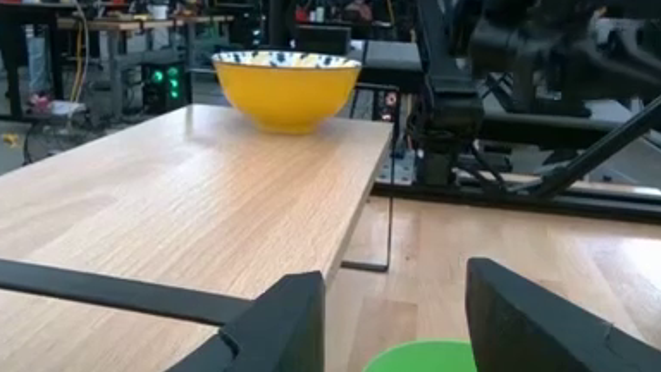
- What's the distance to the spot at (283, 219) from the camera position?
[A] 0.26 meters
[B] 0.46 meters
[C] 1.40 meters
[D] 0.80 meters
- A
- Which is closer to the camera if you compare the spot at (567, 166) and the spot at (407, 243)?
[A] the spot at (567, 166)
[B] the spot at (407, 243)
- B
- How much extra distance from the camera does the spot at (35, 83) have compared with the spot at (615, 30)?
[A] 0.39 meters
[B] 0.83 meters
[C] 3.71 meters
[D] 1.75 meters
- C
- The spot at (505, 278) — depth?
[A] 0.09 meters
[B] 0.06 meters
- A
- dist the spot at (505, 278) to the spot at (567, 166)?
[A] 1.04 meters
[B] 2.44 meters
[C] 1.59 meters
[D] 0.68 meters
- D
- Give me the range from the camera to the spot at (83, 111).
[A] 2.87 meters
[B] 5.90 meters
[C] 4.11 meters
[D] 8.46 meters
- C
